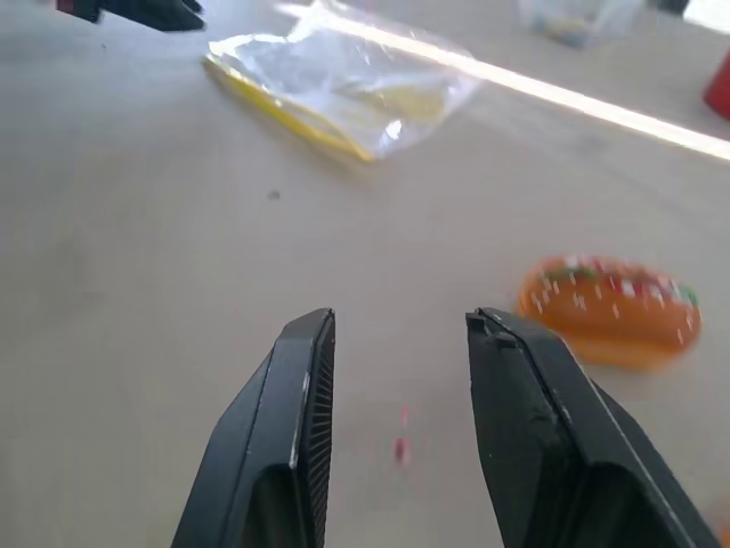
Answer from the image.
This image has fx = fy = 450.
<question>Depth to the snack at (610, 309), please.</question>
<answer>7.6 inches</answer>
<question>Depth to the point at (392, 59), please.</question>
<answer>16.4 inches</answer>
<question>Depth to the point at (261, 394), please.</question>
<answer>2.7 inches</answer>
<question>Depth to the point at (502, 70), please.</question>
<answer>16.5 inches</answer>
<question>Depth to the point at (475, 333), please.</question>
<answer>3.6 inches</answer>
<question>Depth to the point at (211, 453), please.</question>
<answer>2.4 inches</answer>
